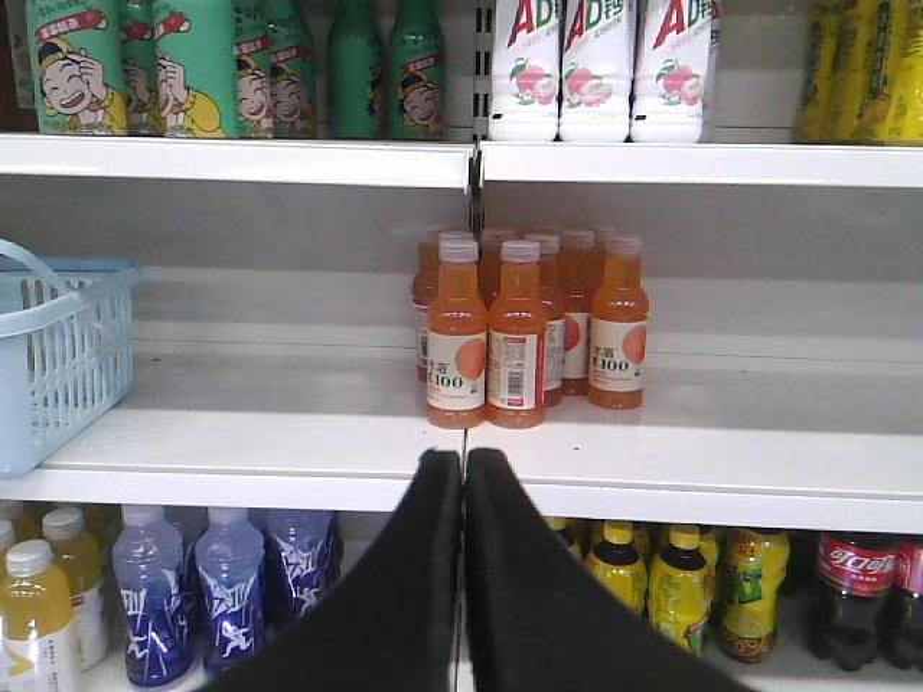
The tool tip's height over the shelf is 25.8 centimeters.
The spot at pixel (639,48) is 37.8 centimeters above the shelf.
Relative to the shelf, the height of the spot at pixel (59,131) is 30.0 centimeters.
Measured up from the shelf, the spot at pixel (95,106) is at 32.1 centimeters.
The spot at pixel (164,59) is 35.9 centimeters above the shelf.
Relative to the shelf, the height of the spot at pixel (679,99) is 33.5 centimeters.
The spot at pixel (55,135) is 29.8 centimeters above the shelf.
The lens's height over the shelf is 32.1 centimeters.
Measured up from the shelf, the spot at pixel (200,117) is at 31.4 centimeters.
